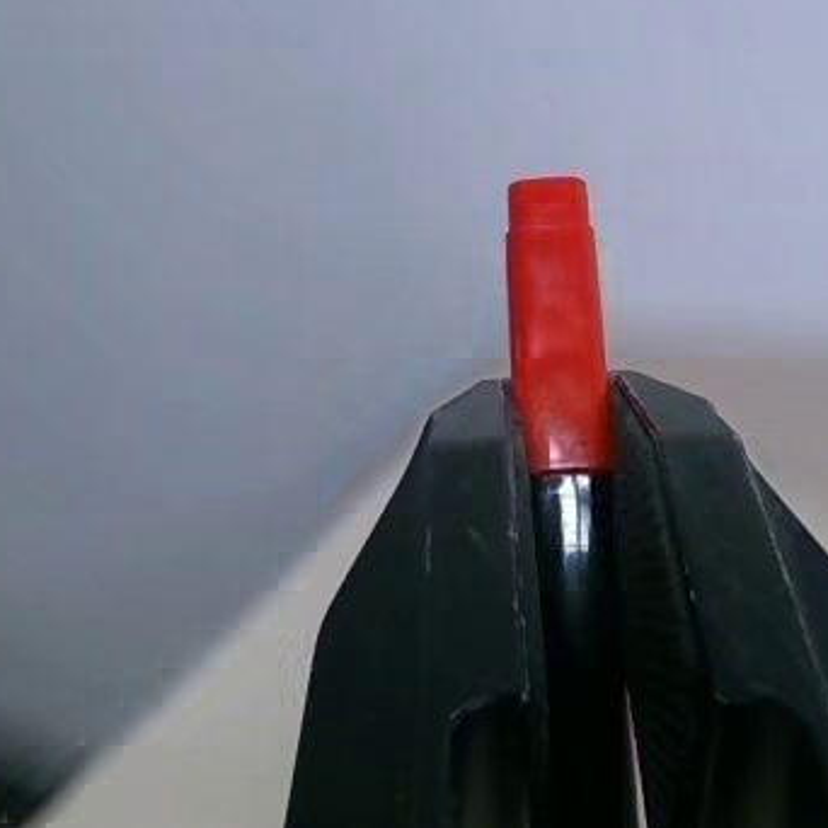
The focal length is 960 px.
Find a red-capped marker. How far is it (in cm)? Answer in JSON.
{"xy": [545, 323], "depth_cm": 10.1}
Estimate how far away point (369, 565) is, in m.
0.068
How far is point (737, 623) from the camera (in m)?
0.062
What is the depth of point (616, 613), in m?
0.082
